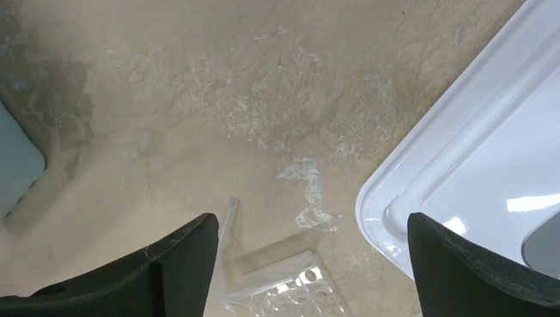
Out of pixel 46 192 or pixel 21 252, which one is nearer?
pixel 46 192

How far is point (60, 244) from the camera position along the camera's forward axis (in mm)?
410

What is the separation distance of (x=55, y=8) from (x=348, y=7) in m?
0.244

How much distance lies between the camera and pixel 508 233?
0.676 ft

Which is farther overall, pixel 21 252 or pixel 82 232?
pixel 21 252

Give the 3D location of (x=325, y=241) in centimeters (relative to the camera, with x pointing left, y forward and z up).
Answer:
(-3.4, 27.7, -6.3)

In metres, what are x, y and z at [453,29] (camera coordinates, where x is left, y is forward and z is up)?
(-0.099, 0.208, 0.074)

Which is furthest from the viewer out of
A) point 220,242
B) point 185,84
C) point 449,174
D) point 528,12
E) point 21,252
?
point 21,252

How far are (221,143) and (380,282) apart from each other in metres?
0.159

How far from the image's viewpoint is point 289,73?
0.256 meters

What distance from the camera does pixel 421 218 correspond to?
0.431ft

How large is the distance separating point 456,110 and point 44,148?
1.210 ft

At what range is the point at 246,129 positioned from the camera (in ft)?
0.921

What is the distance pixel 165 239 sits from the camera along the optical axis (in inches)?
4.46

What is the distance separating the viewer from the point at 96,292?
7.4 centimetres

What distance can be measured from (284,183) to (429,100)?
0.385 ft

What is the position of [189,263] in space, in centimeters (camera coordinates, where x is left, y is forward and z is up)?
(2.8, 11.8, -3.3)

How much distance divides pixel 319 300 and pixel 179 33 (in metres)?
0.228

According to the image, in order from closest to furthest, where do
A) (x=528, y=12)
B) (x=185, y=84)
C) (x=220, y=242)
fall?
(x=528, y=12)
(x=185, y=84)
(x=220, y=242)

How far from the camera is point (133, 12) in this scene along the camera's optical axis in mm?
296

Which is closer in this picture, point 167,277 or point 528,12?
point 167,277

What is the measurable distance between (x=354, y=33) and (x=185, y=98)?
5.44 inches

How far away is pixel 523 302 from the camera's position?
61 millimetres
